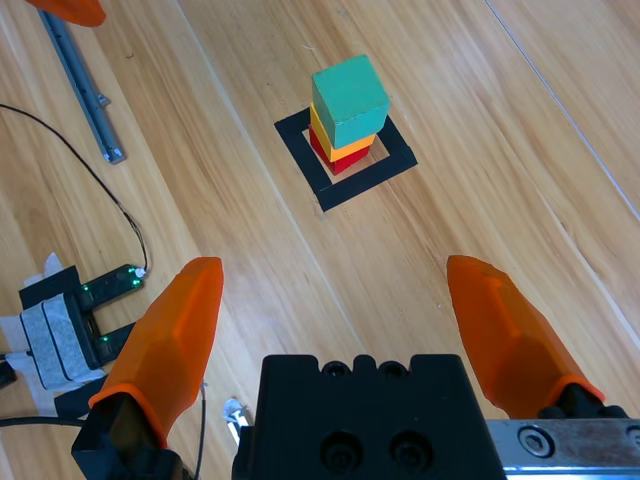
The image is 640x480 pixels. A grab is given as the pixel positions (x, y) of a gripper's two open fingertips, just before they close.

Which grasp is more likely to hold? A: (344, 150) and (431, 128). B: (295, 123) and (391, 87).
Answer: B

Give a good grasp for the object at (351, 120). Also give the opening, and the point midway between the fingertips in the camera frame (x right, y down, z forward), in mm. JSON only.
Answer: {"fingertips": [[304, 105], [393, 114]], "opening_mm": 66, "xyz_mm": [21, -102, 288]}

